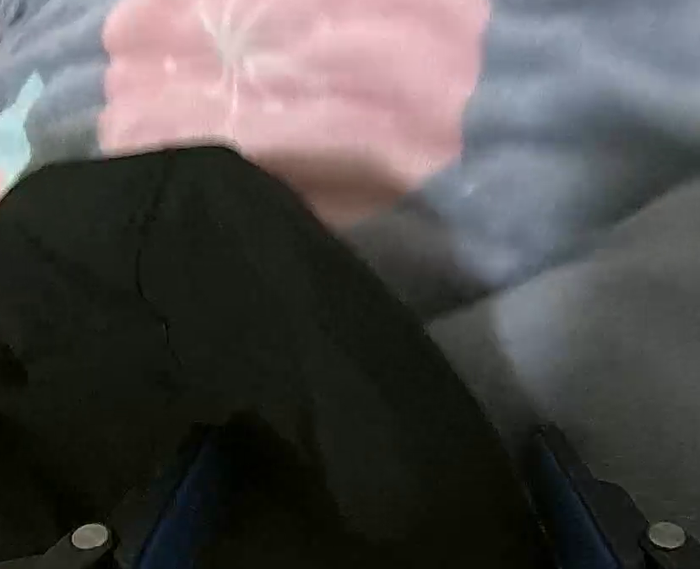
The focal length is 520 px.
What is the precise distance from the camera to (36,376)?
0.147 m

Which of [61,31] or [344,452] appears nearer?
[344,452]

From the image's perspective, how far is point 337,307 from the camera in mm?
119

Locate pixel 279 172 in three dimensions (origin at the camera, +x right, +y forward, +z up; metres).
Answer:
(-0.021, 0.150, 0.033)

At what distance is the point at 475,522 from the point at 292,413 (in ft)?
0.155

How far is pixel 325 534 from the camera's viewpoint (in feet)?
0.344

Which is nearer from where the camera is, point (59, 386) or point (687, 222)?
point (687, 222)

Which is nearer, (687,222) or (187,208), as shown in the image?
(687,222)

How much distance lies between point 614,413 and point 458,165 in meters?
0.067

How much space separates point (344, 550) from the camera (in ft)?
0.335

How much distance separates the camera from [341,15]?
5.99 inches

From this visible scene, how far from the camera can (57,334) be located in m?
0.148

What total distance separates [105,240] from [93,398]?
4.8 cm

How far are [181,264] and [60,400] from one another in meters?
0.062

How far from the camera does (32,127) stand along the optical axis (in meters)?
0.255

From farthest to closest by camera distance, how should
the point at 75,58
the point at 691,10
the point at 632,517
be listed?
1. the point at 75,58
2. the point at 691,10
3. the point at 632,517

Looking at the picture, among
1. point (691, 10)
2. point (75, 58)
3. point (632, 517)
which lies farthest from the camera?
point (75, 58)

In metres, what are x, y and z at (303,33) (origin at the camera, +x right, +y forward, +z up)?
(-0.016, 0.159, 0.084)

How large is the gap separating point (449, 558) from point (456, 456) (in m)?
0.022

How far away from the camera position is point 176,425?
5.06 inches

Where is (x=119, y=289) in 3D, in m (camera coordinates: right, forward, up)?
(-0.069, 0.144, -0.001)

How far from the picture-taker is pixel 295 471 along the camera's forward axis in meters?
0.112

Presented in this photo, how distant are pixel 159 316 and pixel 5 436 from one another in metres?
0.079
